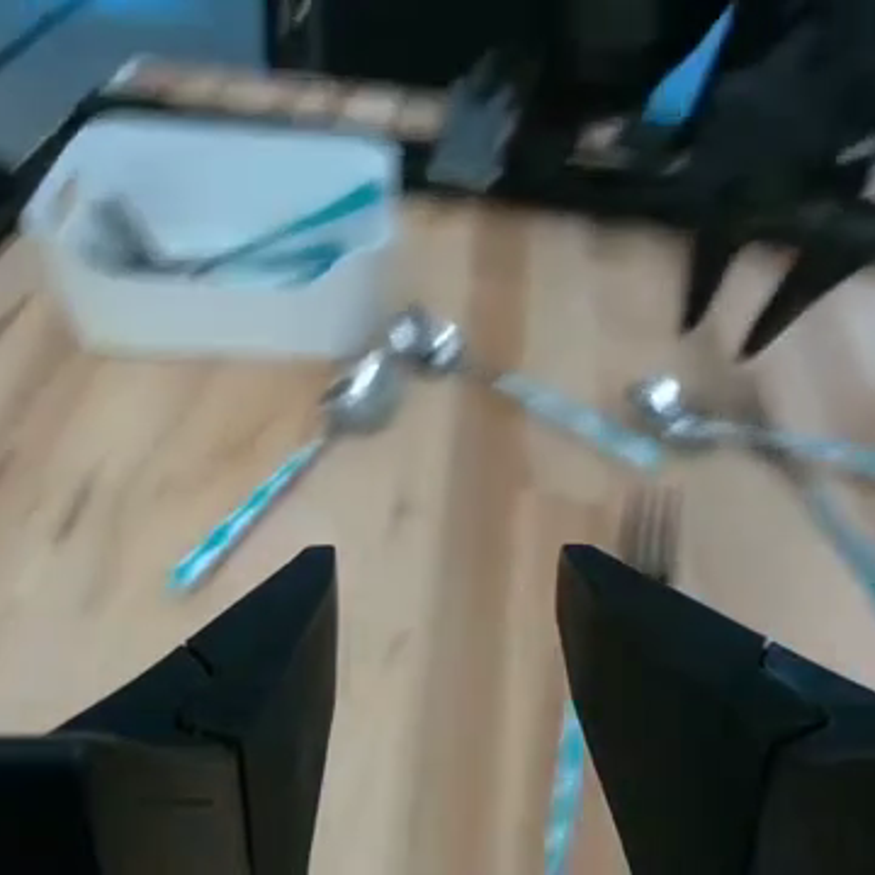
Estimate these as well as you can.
Q: If this photo were mirrored left-to-right, would the teal-and-white handle @ (210, 555) appear on the left or right of the teal handle @ (360, 198)?
A: Right
Q: If the arm on the image's right takes whichever of the two is further right, which does it take, the teal handle @ (360, 198) or the teal-and-white handle @ (210, 555)?
A: The teal handle
